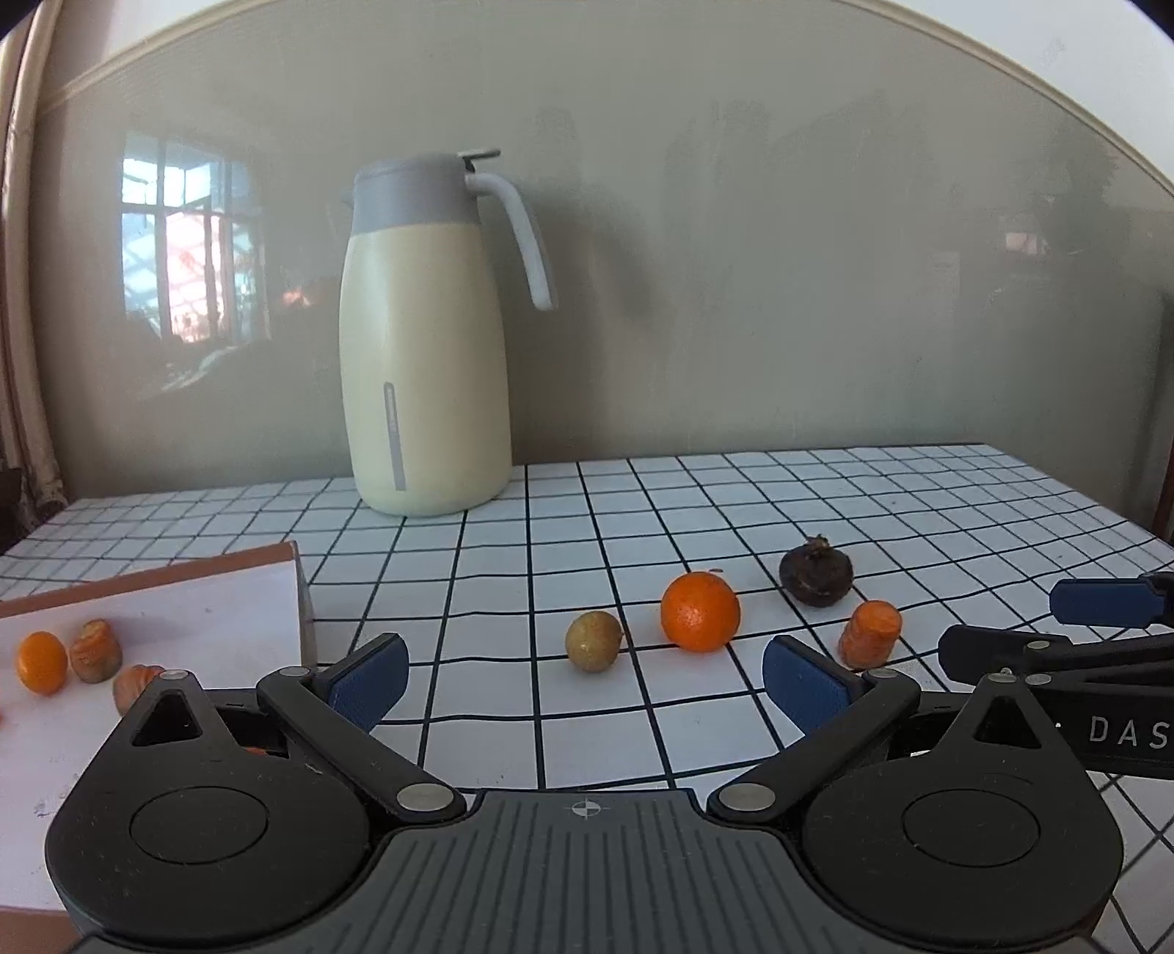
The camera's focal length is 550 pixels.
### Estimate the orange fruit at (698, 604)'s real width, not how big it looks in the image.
38 millimetres wide.

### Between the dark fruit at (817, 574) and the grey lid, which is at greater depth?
The more distant is the grey lid.

